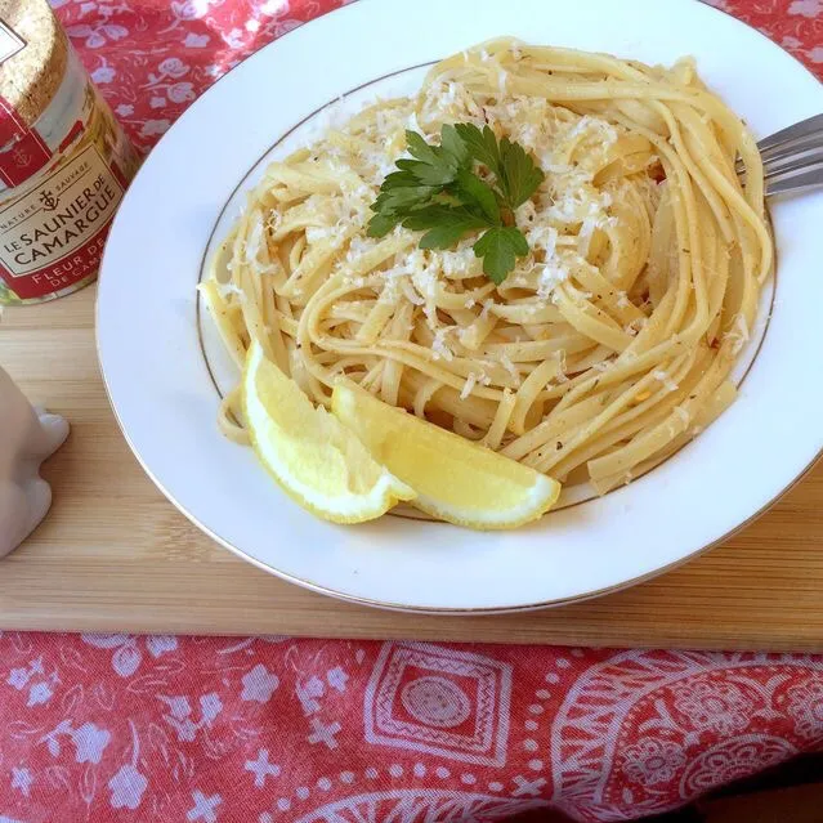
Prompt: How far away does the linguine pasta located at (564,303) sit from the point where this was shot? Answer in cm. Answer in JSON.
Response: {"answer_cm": 39.9}

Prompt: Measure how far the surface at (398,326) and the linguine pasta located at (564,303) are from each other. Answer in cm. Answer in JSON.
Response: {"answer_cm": 5.5}

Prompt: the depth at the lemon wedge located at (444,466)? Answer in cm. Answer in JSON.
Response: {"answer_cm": 37.3}

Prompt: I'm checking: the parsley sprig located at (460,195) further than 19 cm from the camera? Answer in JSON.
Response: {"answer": true}

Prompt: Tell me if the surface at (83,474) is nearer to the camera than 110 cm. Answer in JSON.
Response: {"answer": true}

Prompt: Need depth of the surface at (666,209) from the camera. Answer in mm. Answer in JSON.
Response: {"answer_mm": 425}

